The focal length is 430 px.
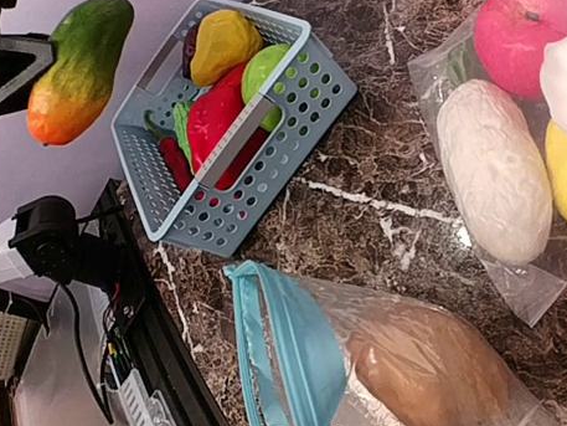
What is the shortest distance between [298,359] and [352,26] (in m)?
0.380

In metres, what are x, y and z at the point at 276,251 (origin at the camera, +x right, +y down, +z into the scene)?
(-0.006, 0.032, 0.351)

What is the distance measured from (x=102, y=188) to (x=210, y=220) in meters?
0.429

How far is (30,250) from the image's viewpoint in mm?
415

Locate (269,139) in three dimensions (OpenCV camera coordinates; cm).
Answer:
(-1.1, -5.6, 32.5)

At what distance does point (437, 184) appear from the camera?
0.271 m

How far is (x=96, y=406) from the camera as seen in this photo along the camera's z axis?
46.8cm

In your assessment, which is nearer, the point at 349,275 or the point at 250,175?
the point at 349,275

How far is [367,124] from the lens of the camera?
33.2cm

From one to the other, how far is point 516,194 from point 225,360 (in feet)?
0.880

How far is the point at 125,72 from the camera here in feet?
1.976

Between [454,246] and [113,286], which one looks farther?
[113,286]

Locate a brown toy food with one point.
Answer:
(424, 367)

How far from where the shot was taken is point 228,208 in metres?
0.352

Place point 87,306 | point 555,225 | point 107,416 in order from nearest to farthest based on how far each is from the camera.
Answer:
point 555,225 → point 107,416 → point 87,306

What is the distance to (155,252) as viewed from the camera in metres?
0.487

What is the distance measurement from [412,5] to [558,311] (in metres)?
0.293

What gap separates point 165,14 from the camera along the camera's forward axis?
0.586 metres
